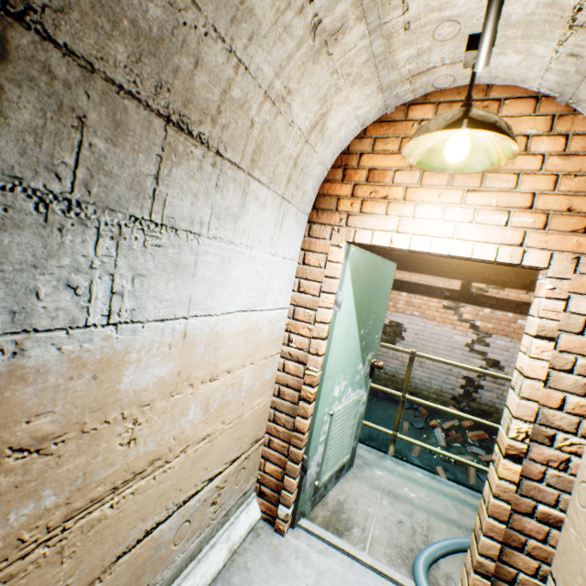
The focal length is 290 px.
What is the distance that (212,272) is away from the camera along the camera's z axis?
4.28 feet

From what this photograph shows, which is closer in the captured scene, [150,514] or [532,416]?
[150,514]

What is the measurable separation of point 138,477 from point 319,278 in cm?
143

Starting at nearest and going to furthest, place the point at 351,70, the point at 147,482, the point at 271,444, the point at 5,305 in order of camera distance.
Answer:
the point at 5,305
the point at 147,482
the point at 351,70
the point at 271,444

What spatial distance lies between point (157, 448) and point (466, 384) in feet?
20.2

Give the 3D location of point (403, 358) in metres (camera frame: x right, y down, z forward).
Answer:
(2.37, 1.40, 6.28)

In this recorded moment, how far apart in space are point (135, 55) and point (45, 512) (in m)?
1.32

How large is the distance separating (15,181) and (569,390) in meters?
2.28

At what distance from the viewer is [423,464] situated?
4812 millimetres

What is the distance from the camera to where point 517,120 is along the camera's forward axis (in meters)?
1.55

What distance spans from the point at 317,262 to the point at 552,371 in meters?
1.41

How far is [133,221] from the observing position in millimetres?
922

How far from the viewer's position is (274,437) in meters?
2.15

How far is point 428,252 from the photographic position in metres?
1.71

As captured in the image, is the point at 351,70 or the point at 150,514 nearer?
the point at 150,514

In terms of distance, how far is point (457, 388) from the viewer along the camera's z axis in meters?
5.84

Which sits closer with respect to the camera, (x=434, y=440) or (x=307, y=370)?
(x=307, y=370)

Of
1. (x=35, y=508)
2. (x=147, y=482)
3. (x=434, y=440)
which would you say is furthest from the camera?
(x=434, y=440)

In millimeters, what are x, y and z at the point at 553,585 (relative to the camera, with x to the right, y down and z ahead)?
(1272, 1428, 1431)

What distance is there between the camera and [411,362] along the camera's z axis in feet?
10.6

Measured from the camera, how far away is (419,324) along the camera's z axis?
6.13 meters

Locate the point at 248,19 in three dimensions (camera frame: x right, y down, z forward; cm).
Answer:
(-15, -92, 99)

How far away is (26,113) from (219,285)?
838 mm
